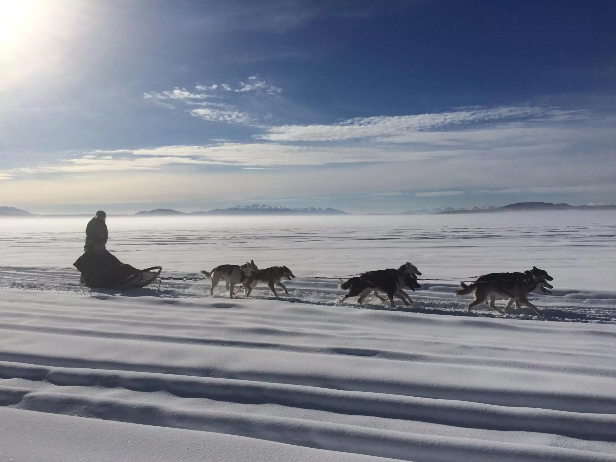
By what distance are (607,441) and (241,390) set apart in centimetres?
281

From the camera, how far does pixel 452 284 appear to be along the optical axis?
880 centimetres

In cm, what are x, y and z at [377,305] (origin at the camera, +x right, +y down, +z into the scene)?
(129, 136, 752)

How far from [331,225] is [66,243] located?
128 ft

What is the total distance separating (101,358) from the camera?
14.4ft

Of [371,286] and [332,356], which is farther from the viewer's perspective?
[371,286]

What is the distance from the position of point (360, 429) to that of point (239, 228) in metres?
53.0

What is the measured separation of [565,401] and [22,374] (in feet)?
16.3

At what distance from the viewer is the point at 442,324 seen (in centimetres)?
587

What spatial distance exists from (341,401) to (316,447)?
628mm

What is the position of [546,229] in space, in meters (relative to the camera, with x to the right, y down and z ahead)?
(19.42, -0.09, 33.22)

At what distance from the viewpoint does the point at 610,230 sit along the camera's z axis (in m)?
28.6

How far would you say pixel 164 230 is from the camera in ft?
166

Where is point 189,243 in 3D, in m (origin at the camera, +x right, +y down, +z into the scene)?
(-7.69, 0.79, 26.52)

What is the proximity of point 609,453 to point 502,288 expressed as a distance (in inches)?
168

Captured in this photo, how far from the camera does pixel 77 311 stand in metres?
6.66

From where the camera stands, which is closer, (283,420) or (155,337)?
(283,420)

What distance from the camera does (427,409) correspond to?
3295 millimetres

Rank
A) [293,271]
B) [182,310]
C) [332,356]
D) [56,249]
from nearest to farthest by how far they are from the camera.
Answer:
[332,356] < [182,310] < [293,271] < [56,249]

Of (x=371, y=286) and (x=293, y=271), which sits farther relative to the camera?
(x=293, y=271)

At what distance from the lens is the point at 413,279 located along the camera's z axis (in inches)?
296

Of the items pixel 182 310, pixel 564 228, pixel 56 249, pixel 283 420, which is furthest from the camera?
pixel 564 228

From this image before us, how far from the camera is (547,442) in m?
2.83
